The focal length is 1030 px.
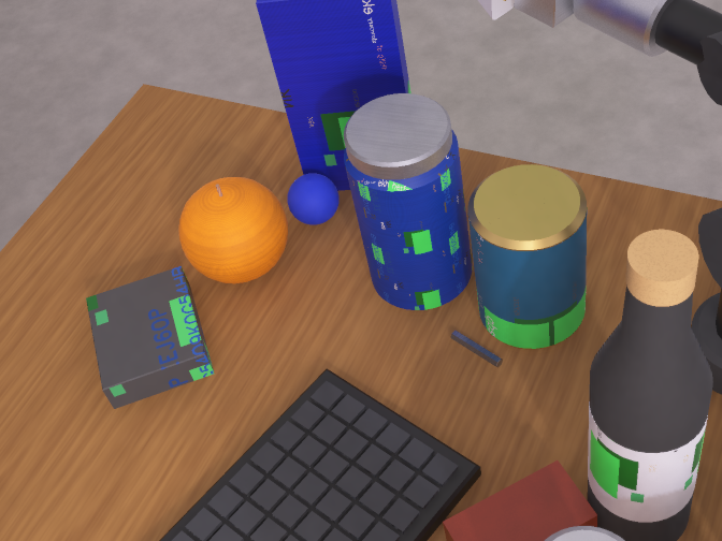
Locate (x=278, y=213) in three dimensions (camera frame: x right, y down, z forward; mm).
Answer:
(-59, -42, 747)

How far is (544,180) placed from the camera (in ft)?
2.117

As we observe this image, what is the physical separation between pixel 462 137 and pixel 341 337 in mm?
1248

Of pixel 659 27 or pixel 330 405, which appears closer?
pixel 330 405

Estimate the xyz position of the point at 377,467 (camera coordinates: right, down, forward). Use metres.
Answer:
(0.010, 0.122, 0.638)

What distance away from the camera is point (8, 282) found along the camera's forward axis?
0.817 m

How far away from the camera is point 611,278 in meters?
0.725

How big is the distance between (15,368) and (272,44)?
0.300 meters

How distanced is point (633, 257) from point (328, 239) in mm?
382

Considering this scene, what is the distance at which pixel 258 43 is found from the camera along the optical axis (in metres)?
2.215

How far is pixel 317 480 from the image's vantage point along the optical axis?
639mm

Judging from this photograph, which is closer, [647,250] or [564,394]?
[647,250]

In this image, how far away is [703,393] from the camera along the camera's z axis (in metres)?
0.489

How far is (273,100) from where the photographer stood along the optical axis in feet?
6.831

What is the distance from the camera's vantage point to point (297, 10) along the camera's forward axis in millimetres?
695

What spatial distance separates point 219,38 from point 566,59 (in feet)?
2.473
